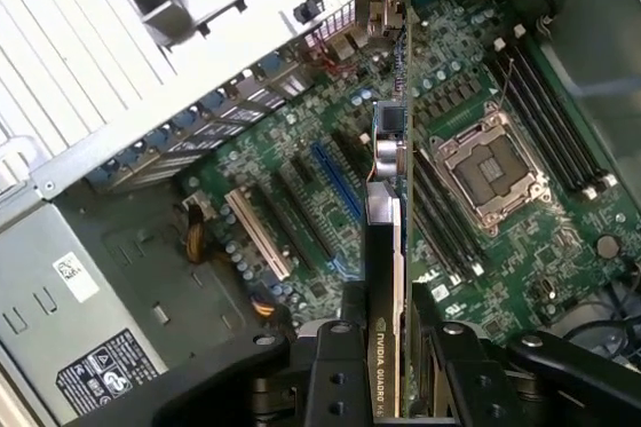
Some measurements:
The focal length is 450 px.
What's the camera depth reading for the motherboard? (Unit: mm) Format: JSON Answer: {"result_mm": 391}
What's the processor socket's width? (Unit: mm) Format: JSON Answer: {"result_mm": 74}
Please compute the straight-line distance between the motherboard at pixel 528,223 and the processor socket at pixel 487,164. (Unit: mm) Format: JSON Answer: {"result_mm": 64}
